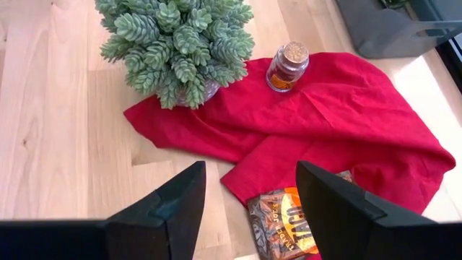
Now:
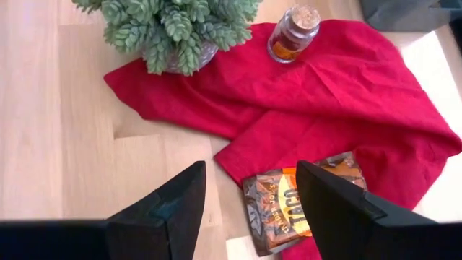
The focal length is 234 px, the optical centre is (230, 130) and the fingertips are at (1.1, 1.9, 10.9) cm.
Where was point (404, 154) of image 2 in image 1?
[399, 170]
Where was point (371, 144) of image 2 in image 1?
[367, 163]
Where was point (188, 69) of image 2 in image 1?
[194, 104]
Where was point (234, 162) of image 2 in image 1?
[239, 184]
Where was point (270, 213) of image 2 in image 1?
[275, 231]
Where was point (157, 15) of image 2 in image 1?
[168, 63]
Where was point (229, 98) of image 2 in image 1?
[232, 126]
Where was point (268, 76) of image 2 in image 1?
[266, 105]
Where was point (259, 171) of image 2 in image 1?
[262, 191]
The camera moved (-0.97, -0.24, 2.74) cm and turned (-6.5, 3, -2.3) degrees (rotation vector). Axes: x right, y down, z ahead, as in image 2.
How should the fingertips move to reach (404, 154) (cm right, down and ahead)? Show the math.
In image 1: (399, 170)
Lens distortion: small
Corrected for the turn = (399, 170) rotated by (6.5, -3, 2.3) degrees = (378, 148)
Shift in x = 378 - 404 = -26 px
Pixels from centre = 378 - 230 = 148 px
Depth = (focal length * move right - pixels from centre * move ahead) / shift = (234 * (-0.97) - 148 * 2.74) / (-26) = (-226.98 - 405.52) / (-26) = -632.5 / (-26) = 24.3 cm
Right of the camera ≈ 18.4 cm
Down from the camera ≈ 2.5 cm
Offset = (right, down, depth) - fingertips = (18.4, 2.5, 24.3) - (1.1, 1.9, 10.9) = (17.3, 0.6, 13.4) cm
Would the fingertips close on that exact spot? no
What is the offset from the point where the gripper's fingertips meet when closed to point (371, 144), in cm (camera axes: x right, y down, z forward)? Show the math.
In image 1: (367, 163)
Lens distortion: small
Corrected for the turn = (367, 163) rotated by (6.5, -3, 2.3) degrees = (349, 141)
Shift in x = 349 - 371 = -22 px
Pixels from centre = 349 - 230 = 119 px
Depth = (focal length * move right - pixels from centre * move ahead) / shift = (234 * (-0.97) - 119 * 2.74) / (-22) = (-226.98 - 326.06) / (-22) = -553.04 / (-22) = 25.1 cm
Right of the camera ≈ 15.3 cm
Down from the camera ≈ 1.5 cm
Offset = (right, down, depth) - fingertips = (15.3, 1.5, 25.1) - (1.1, 1.9, 10.9) = (14.2, -0.4, 14.2) cm
Would the fingertips close on that exact spot? no
